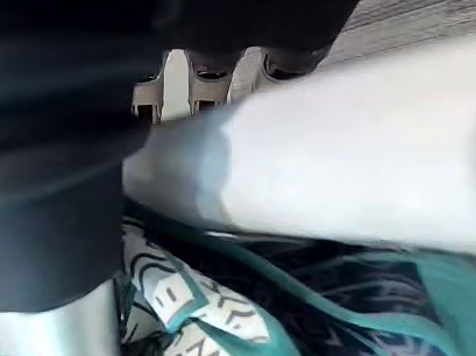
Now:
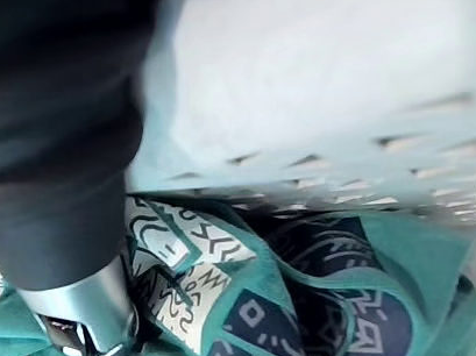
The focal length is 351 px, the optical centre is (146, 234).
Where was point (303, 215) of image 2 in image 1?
moved
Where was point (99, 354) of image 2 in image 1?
on the gripper
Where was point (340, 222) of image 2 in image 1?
moved
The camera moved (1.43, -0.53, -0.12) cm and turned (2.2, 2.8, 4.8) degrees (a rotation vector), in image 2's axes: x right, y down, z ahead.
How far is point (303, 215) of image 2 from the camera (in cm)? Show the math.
Same point in image 1: it moved, so can't triangulate
Estimated depth ≈ 10.2 cm
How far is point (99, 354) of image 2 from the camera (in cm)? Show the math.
Same point in image 1: it moves with the camera, so can't triangulate
Estimated depth ≈ 8.8 cm
